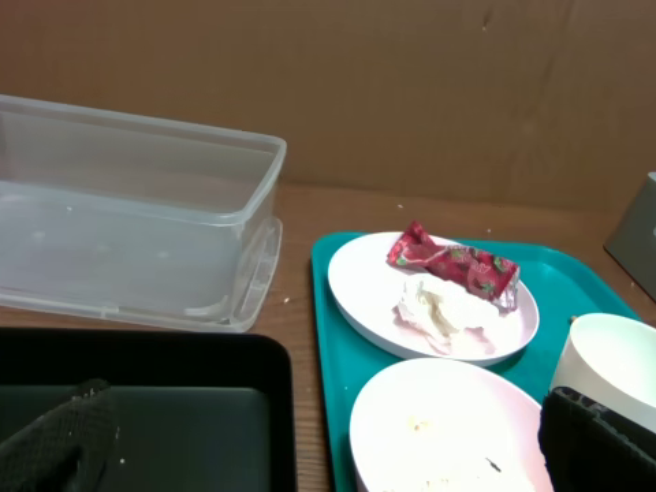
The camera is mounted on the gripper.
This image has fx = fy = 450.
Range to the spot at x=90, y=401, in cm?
I'd estimate 8.5 cm.
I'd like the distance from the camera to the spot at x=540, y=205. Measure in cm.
Looks like 65.2 cm.
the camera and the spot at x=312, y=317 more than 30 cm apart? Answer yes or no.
Yes.
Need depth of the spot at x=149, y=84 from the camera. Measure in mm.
About 538 mm from the camera.
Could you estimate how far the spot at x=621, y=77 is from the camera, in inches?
Approximately 22.2 in.
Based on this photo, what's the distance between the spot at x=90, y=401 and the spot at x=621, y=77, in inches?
The distance is about 26.9 in.
